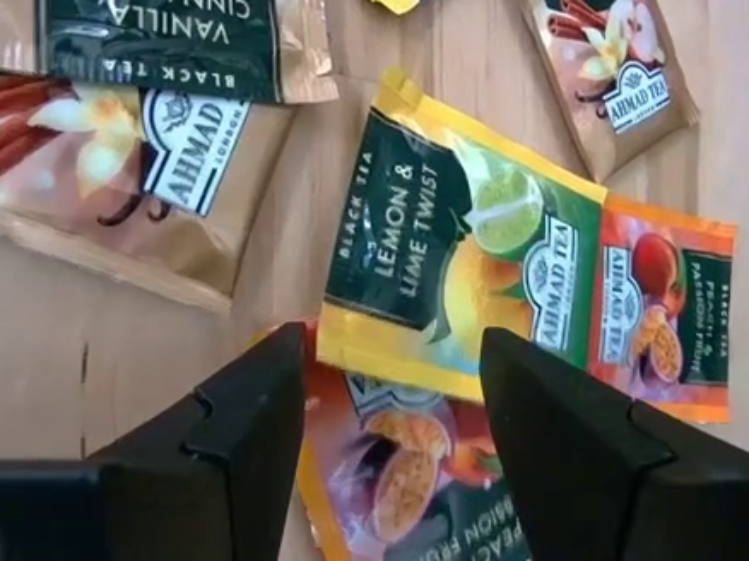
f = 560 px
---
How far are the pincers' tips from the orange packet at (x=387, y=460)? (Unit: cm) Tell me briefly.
2.9 centimetres.

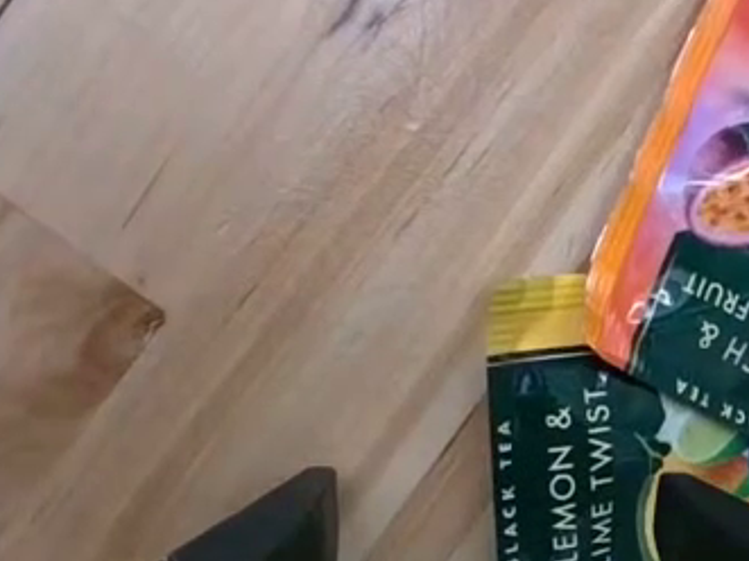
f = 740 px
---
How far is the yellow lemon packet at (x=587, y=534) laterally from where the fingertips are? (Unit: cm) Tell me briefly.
1.2 centimetres to the right or so.

